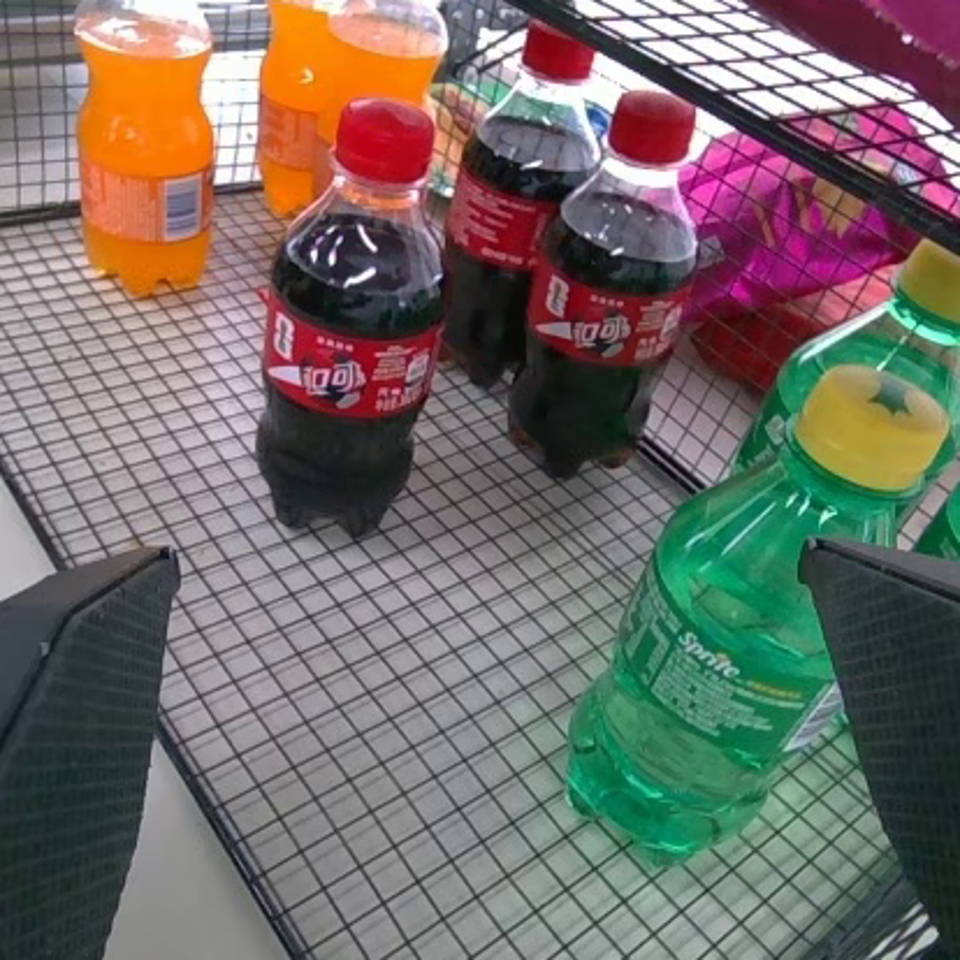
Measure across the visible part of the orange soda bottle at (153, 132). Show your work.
Physical size ≈ 6.0 cm
Edge pixels: (77, 132), (212, 132)
Size in the image = 212 − 77 = 135 px
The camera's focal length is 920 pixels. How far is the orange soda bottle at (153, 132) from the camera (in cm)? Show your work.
Depth = focal length × physical size / size in the image = 920 × 6.0 / 135 = 40.9 cm
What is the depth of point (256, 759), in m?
0.286
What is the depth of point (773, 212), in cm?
48.8
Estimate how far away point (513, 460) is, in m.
0.414
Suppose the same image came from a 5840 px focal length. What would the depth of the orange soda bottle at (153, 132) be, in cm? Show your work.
Depth = focal length × physical size / size in the image = 5840 × 6.0 / 135 = 259.6 cm
